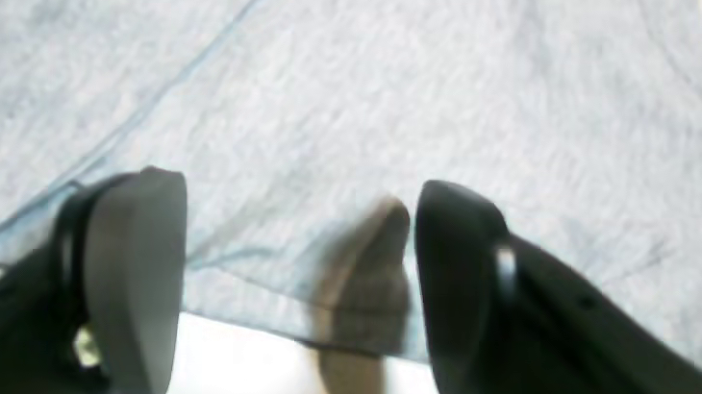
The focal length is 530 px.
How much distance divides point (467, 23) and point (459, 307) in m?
0.095

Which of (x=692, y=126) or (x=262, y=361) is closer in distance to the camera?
(x=262, y=361)

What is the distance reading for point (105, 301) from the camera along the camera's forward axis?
7.3 centimetres

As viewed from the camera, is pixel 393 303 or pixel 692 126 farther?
pixel 692 126

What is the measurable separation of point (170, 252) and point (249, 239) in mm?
27

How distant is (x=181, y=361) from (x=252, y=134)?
54 millimetres

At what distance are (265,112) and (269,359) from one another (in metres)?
0.057

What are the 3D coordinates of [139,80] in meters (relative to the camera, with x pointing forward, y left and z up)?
(0.114, 0.046, 0.025)

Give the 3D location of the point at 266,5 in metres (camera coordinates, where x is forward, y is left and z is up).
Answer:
(0.132, 0.021, 0.046)

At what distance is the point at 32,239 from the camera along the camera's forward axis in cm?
10.2

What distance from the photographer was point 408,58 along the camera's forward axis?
14.5 centimetres

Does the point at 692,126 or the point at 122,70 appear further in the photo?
the point at 692,126

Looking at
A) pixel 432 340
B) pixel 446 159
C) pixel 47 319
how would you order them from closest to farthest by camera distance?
1. pixel 47 319
2. pixel 432 340
3. pixel 446 159

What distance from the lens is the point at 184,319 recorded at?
112mm

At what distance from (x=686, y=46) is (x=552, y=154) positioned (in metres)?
0.077

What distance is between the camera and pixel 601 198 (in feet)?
0.509

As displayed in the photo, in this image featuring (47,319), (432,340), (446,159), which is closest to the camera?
(47,319)

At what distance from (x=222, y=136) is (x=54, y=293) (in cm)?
5.5

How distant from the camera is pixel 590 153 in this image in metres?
0.160

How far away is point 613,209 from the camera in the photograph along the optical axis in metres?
0.155

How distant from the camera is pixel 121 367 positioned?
0.258 feet

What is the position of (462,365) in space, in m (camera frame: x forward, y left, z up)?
(0.088, -0.018, -0.028)

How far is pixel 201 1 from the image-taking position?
0.405 feet
